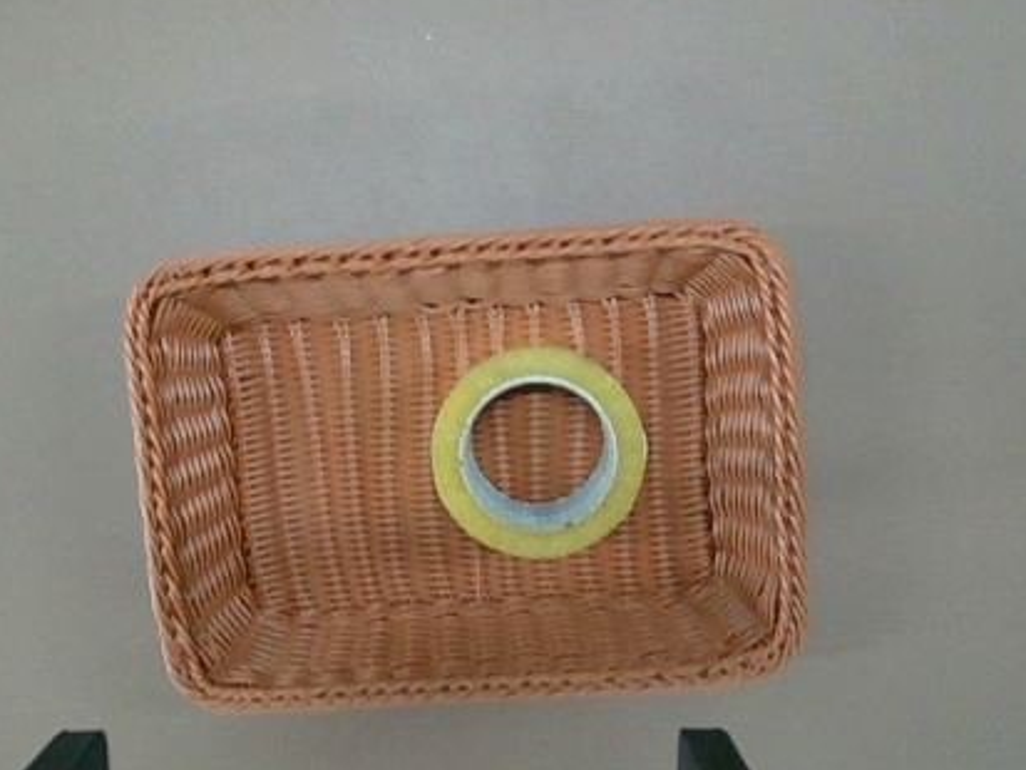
Q: What's the brown basket at (291,376)'s width? Reply in plain English.
A: roughly 0.240 meters
Q: Check whether the width of the tape at (508,525) is under 0.046 meters.
A: No.
Q: From the camera, how far is the tape at (508,525)? Reply in plain English.
A: The tape at (508,525) sits about 0.504 meters away.
Q: How long does the brown basket at (291,376) measure from end to end? Reply in plain English.
A: I'd put the brown basket at (291,376) at 0.337 meters.
